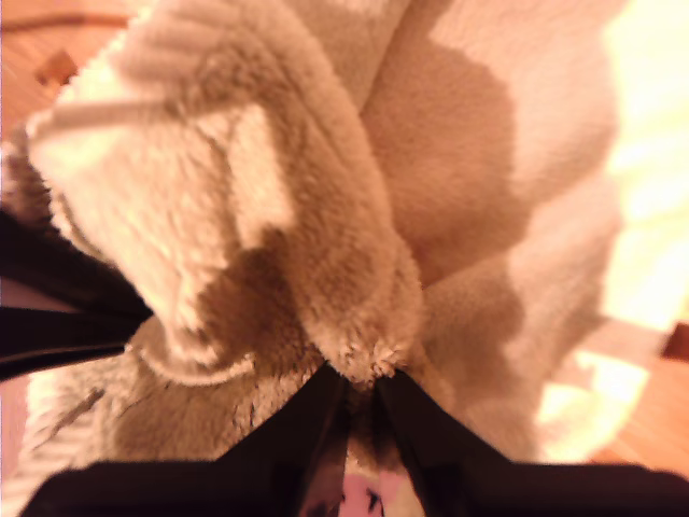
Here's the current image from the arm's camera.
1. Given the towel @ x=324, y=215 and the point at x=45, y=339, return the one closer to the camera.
towel @ x=324, y=215
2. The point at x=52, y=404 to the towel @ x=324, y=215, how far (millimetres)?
108
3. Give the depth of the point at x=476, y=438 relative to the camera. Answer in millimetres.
86
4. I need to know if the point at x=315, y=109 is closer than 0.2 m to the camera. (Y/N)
Y.
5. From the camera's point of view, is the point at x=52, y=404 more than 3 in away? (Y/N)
Y.
